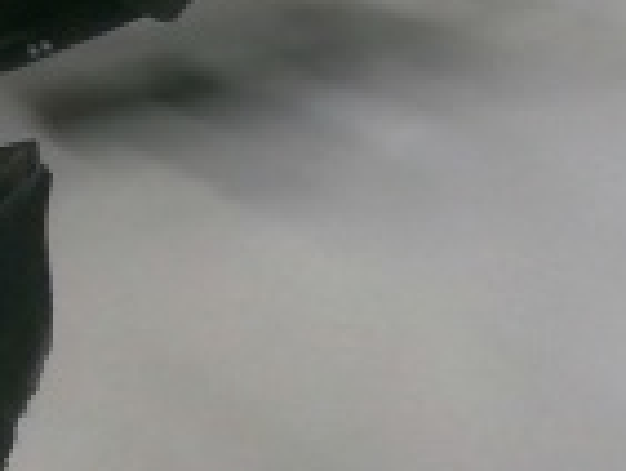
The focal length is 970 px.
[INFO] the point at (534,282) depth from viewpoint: 25 cm
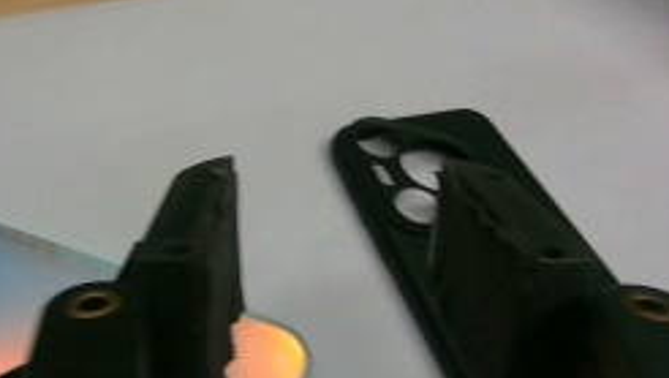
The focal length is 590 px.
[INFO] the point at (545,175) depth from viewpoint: 27 cm
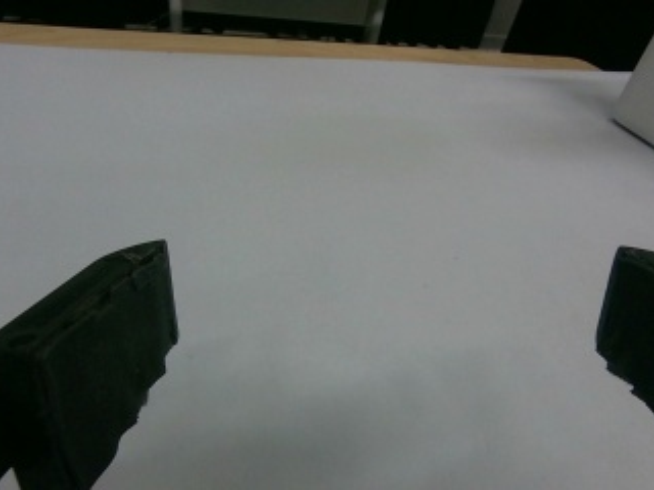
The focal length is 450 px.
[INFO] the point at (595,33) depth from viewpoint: 112 cm
